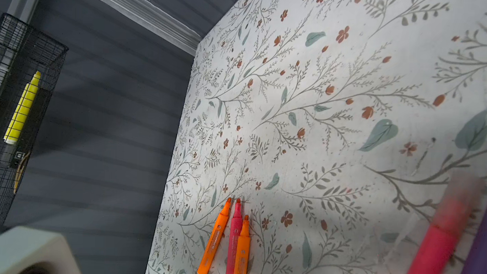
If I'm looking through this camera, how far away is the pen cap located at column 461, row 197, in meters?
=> Around 0.138 meters
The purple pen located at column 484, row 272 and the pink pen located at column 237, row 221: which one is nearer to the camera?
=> The purple pen
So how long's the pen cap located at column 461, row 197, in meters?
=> Around 0.038 meters
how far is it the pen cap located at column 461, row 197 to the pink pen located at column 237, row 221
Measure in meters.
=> Around 0.231 meters
